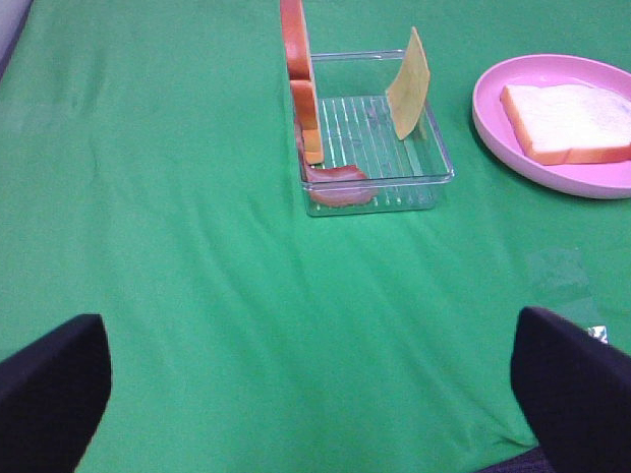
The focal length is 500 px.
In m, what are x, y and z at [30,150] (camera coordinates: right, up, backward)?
(-0.287, 0.087, -0.503)

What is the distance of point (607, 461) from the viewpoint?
3.56 inches

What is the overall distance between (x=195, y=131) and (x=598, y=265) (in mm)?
402

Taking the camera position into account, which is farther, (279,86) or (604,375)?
(279,86)

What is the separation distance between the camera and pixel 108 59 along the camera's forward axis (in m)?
0.600

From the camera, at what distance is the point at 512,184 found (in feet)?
1.606

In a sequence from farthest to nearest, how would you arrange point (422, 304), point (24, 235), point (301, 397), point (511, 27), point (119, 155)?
point (511, 27) → point (119, 155) → point (24, 235) → point (422, 304) → point (301, 397)

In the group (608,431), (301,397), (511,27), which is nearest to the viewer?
(608,431)

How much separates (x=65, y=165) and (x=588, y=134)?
511 millimetres

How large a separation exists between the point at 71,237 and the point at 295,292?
0.204 metres

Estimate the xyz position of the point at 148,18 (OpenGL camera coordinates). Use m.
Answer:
(-0.222, 0.289, -0.657)

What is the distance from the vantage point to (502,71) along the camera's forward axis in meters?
0.560

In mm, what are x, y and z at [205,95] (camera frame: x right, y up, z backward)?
(-125, 161, -564)

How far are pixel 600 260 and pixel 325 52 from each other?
38.7cm

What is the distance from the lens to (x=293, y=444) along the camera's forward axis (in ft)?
1.125

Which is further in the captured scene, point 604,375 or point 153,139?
point 153,139

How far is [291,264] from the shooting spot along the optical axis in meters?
0.427

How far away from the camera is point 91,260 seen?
0.426m

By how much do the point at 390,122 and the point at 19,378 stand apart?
49.4 centimetres

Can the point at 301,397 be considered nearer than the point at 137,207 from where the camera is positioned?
Yes

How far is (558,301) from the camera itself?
41.3 cm

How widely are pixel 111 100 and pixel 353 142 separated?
0.274m

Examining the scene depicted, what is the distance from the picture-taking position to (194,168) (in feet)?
1.621
